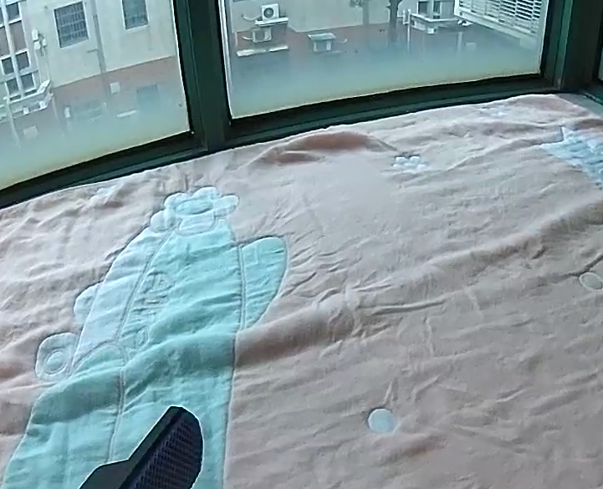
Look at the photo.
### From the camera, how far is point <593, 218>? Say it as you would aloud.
Forty-seven centimetres

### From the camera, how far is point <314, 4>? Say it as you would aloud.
Sixty-six centimetres

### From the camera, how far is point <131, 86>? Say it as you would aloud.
Sixty-five centimetres

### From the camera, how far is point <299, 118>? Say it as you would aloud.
Seventy-two centimetres

